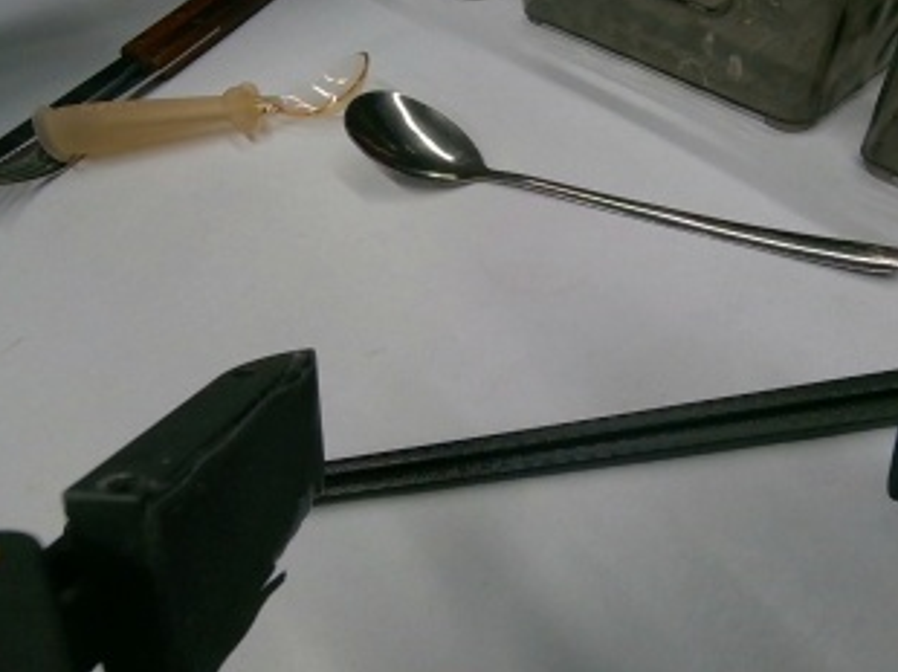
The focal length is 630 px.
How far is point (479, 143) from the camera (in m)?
0.229
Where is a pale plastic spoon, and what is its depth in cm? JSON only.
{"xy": [120, 126], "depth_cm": 23.7}
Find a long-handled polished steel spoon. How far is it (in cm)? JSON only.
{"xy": [404, 131], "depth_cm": 21.0}
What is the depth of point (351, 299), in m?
0.185
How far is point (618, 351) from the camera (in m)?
0.164
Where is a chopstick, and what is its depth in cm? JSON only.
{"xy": [841, 406], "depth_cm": 14.5}
